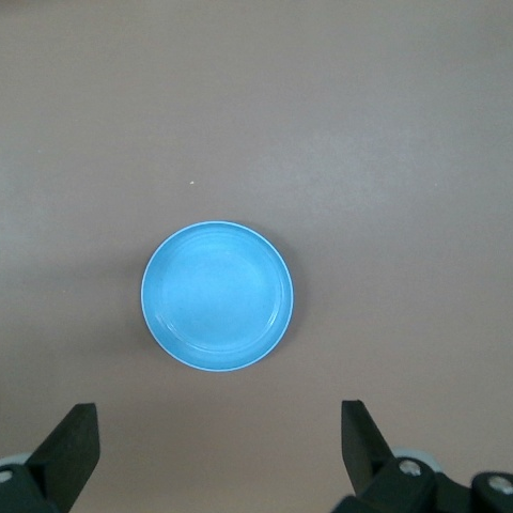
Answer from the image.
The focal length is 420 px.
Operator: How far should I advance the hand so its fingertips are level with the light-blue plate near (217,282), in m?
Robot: 0.388 metres
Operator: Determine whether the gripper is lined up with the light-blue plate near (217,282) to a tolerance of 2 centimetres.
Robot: no
